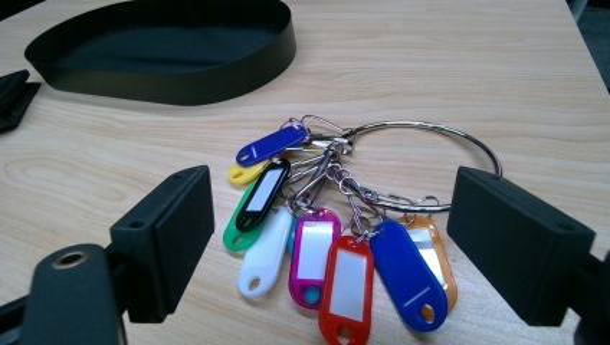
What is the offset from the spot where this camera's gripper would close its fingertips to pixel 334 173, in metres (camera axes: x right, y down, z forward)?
(0.007, -0.006, 0.050)

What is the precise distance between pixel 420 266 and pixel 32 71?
1.484ft

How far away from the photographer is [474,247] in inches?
3.45

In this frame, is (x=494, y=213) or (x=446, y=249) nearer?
(x=494, y=213)

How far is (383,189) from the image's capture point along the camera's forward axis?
6.72 inches

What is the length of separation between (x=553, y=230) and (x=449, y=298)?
73 mm

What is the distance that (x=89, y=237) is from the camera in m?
0.176

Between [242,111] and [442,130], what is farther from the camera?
[242,111]

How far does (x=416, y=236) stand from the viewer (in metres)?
0.144

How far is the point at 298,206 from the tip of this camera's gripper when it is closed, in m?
0.050

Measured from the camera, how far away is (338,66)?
0.266 m

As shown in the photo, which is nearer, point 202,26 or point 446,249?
point 446,249

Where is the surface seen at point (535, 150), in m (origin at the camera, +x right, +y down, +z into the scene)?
(0.130, -0.012, 0.175)

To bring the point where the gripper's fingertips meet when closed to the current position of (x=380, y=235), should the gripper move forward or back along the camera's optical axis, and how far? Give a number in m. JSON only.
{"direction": "forward", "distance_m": 0.028}

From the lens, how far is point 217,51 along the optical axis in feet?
1.057

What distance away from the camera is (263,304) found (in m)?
0.137

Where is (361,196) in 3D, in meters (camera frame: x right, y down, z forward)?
(0.027, 0.011, 0.148)

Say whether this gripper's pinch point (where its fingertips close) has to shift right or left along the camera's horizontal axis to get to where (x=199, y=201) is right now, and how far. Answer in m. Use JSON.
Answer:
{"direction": "left", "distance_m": 0.039}

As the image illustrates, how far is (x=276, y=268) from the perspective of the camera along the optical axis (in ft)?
0.455

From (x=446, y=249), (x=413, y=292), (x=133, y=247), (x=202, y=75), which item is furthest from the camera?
(x=202, y=75)

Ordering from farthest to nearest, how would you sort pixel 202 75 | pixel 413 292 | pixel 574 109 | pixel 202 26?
pixel 202 26
pixel 202 75
pixel 574 109
pixel 413 292

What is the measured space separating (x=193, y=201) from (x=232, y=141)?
136 millimetres

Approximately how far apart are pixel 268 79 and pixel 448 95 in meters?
0.140

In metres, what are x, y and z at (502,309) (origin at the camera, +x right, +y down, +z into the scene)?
(0.078, 0.054, 0.122)

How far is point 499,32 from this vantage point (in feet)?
0.884

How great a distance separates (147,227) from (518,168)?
7.12 inches

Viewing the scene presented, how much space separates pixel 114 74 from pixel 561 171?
319mm
